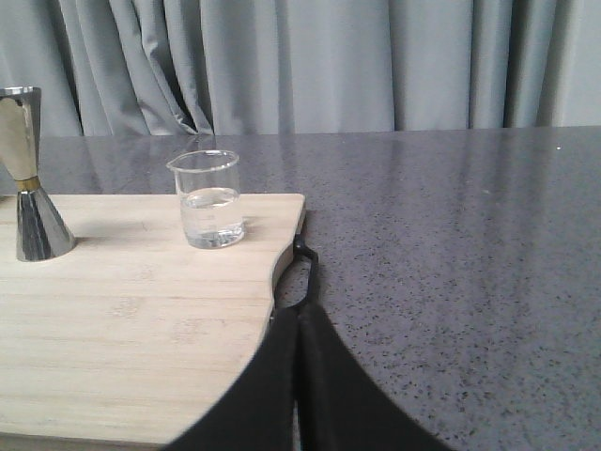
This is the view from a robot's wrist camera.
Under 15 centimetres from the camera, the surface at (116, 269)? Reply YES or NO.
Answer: NO
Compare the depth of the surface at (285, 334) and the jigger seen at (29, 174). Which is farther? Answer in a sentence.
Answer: The jigger seen at (29, 174) is the farther one.
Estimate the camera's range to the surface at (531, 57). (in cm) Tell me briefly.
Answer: 66.7 centimetres.
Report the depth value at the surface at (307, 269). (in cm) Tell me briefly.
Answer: Approximately 33.3 centimetres.
